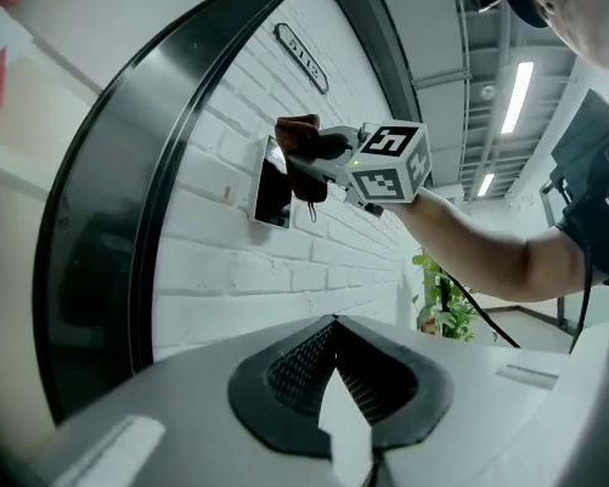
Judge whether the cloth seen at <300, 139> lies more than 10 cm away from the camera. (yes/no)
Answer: Yes.
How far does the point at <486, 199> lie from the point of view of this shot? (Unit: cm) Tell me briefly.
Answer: Relative to the camera, the point at <486, 199> sits at a depth of 369.5 cm.
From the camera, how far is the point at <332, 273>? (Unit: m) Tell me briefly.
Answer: The depth of the point at <332, 273> is 0.485 m.
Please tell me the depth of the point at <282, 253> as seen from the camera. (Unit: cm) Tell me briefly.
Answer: The depth of the point at <282, 253> is 35.1 cm.
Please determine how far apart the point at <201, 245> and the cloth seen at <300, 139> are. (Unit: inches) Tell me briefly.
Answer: Between the point at <201, 245> and the cloth seen at <300, 139>, the distance is 7.8 in.
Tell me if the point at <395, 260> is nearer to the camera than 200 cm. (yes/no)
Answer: Yes.
